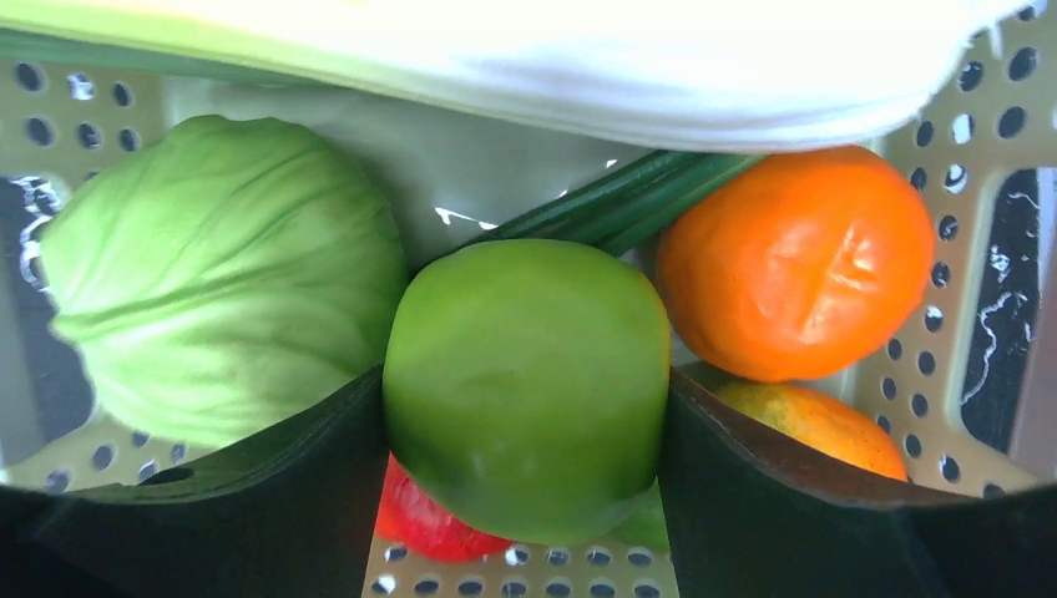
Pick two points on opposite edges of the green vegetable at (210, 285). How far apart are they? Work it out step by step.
Physical size ≈ 8.7 cm
Endpoints: (85, 364), (371, 185)
Apparent size = √((371 − 85)² + (364 − 185)²) = 337 px
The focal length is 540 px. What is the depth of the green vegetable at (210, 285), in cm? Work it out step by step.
Depth = focal length × physical size / apparent size = 540 × 8.7 / 337 = 13.9 cm
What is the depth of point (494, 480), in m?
0.11
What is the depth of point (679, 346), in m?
0.21
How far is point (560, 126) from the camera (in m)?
0.11
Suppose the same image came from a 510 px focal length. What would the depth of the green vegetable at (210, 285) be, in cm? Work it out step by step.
Depth = focal length × physical size / apparent size = 510 × 8.7 / 337 = 13.2 cm
